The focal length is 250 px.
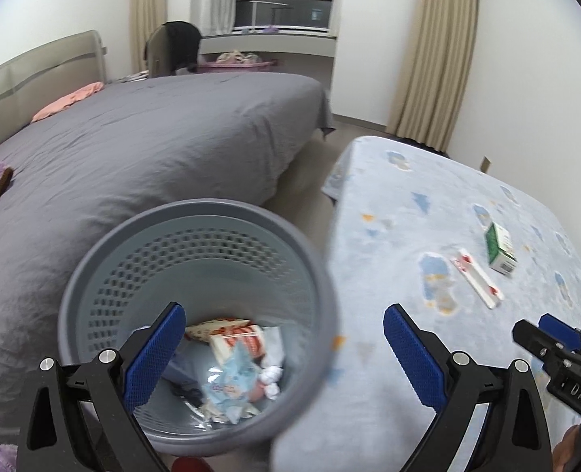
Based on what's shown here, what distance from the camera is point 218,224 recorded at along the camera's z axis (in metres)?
0.29

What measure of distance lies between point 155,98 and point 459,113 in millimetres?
1973

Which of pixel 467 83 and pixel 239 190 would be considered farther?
pixel 467 83

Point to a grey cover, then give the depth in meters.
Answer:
(143, 147), 0.378 meters

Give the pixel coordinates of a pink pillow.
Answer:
(71, 100)

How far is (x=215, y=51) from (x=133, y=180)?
2482mm

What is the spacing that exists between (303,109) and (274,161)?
12.67 inches

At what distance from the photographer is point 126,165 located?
0.33m

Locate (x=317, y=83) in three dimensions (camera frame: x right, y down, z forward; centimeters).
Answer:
(13.1, -72.2, 101.9)

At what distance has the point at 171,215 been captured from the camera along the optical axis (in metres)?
0.27

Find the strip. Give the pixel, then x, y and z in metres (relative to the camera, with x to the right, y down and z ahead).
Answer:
(477, 284), at (0.228, 0.059, 0.236)

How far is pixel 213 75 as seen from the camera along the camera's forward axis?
106.1 centimetres

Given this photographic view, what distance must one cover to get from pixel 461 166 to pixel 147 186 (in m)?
0.68

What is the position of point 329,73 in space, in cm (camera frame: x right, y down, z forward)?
(39.4, -162.3, 207.5)

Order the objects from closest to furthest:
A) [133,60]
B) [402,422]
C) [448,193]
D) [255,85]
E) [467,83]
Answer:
[402,422], [448,193], [255,85], [467,83], [133,60]

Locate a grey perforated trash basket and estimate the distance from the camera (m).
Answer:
[83, 288], 0.187 m

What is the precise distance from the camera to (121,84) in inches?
49.87

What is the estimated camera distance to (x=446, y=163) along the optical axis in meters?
0.49

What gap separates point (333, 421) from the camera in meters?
0.14

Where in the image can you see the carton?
[499,248]

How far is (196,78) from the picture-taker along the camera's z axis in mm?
1001

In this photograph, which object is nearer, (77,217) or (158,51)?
(77,217)
